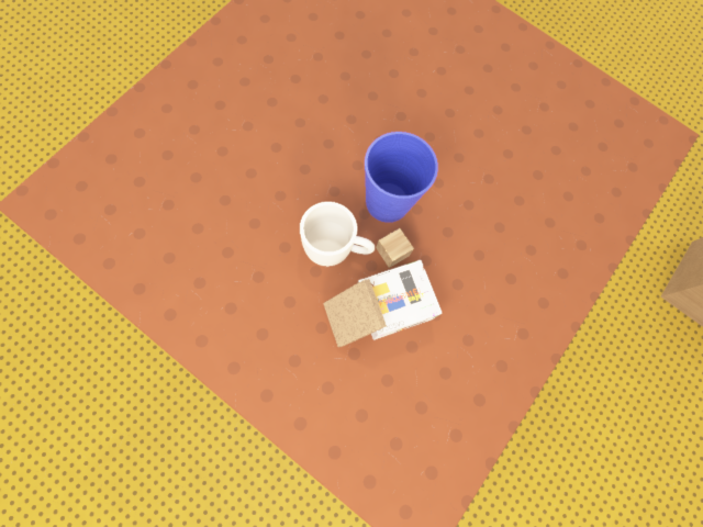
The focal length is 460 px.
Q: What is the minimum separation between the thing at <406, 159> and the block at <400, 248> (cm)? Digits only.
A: 1.8
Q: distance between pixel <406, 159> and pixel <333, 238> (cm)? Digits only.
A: 14.6
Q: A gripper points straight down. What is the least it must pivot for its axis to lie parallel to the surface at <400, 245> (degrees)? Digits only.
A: 90
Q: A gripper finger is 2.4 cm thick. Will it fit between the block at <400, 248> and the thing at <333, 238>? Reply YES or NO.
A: NO
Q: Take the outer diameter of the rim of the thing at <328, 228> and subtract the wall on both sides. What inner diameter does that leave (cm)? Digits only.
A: 6.4
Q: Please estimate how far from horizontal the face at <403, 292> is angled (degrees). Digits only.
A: 0
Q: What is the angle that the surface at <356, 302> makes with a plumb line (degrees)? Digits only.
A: 38
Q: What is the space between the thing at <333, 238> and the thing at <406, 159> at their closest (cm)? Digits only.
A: 3.3
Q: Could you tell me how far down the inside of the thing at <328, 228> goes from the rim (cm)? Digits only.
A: 5.3
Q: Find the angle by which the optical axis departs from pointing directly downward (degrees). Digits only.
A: 17
